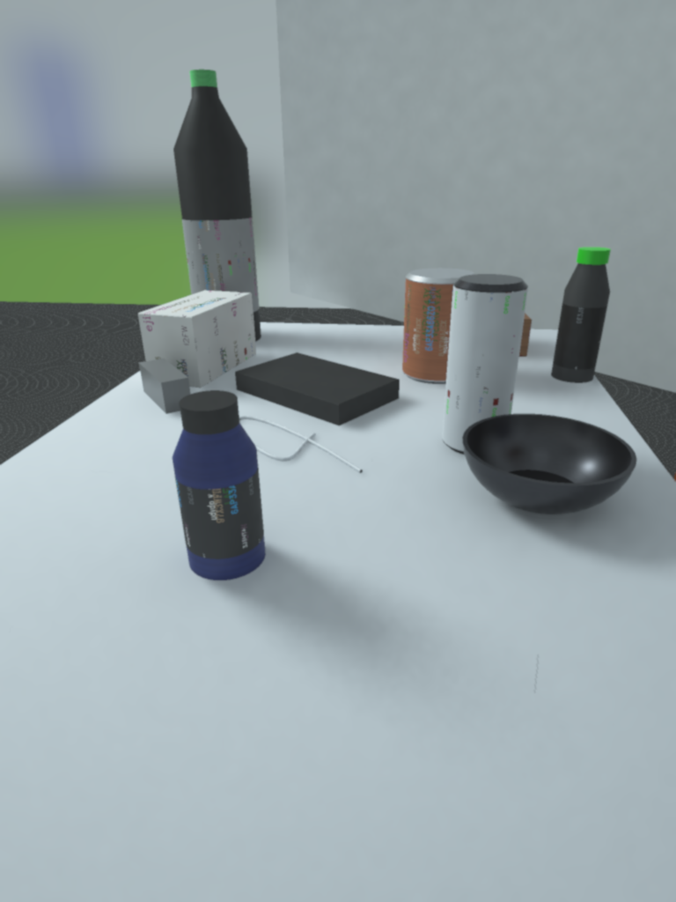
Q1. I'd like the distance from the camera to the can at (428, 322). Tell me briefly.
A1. Somewhere near 22.8 inches.

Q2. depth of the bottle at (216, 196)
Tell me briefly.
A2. Roughly 26.4 inches.

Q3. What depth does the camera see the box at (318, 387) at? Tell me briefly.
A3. 21.4 inches from the camera.

